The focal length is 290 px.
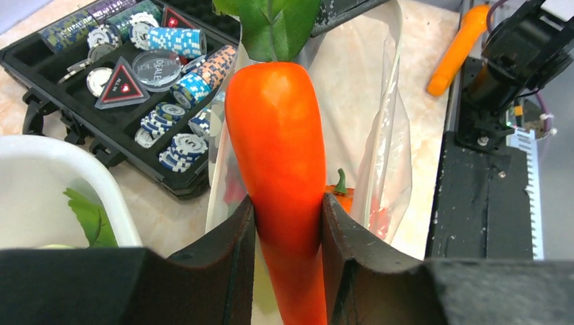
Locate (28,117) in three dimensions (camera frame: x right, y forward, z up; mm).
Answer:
(-318, 350, 55)

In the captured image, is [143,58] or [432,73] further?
[432,73]

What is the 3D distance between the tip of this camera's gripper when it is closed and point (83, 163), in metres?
0.156

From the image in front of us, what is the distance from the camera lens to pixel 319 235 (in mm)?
140

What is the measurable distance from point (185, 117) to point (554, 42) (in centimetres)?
42.5

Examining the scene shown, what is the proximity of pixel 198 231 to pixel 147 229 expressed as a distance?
0.186 feet

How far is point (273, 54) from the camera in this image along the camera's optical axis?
12.5 cm

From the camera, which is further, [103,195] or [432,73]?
[432,73]

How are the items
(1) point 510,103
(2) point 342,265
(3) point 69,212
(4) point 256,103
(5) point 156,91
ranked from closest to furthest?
(2) point 342,265 < (4) point 256,103 < (3) point 69,212 < (5) point 156,91 < (1) point 510,103

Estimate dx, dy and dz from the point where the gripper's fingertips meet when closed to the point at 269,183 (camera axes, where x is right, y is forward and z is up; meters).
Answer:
(-0.010, -0.025, 0.010)

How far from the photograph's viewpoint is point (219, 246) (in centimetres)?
8.2

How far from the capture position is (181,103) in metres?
0.371

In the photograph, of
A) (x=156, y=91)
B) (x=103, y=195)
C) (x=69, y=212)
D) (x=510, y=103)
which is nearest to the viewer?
(x=103, y=195)

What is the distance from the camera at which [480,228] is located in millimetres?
355

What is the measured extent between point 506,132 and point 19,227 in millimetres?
592

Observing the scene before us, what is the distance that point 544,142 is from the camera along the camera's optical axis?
43.1cm

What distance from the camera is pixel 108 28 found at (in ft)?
1.286

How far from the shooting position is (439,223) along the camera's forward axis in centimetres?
35.7

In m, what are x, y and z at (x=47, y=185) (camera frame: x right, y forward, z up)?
(-0.197, 0.232, -0.019)

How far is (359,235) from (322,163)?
4.6 cm

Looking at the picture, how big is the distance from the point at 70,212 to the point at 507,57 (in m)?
0.509

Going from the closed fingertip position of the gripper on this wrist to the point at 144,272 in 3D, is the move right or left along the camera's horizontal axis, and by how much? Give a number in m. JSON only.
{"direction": "left", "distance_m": 0.019}

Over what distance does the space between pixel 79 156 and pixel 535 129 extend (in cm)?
57.8

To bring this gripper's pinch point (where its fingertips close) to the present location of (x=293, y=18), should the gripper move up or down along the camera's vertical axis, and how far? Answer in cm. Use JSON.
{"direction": "up", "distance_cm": 7.9}

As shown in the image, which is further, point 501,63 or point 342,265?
point 501,63

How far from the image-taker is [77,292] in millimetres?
31

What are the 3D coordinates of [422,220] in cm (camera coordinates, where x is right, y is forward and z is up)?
(16.1, 36.0, -7.1)
